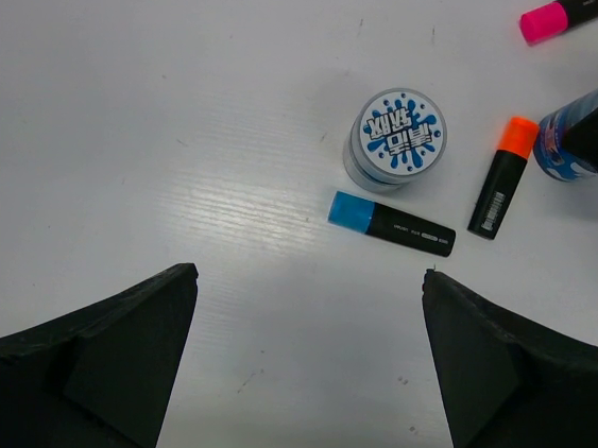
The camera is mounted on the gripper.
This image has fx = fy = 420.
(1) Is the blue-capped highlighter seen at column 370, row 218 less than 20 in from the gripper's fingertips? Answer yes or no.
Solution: Yes.
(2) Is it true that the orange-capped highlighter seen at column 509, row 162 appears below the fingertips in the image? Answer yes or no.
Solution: No.
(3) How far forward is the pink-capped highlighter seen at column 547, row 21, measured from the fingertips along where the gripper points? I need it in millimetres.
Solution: 281
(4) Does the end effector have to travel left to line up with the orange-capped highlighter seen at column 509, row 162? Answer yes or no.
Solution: No.
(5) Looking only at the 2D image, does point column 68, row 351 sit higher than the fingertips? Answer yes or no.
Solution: No.
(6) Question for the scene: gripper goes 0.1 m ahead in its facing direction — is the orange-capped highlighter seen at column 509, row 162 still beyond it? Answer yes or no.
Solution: Yes.
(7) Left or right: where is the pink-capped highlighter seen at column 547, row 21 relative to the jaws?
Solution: right
